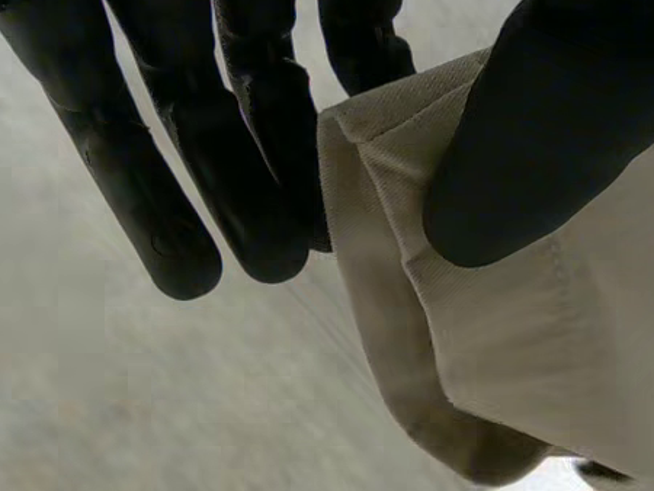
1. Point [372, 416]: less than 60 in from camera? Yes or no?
yes
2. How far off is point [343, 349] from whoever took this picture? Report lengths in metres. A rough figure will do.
Around 0.73 m.
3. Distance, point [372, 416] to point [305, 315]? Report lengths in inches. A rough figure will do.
Around 6 in.
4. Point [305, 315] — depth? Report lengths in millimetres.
730 mm or so.
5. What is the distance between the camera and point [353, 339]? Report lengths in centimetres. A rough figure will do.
Around 74 cm.
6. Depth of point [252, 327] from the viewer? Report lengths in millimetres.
I'd say 715 mm.
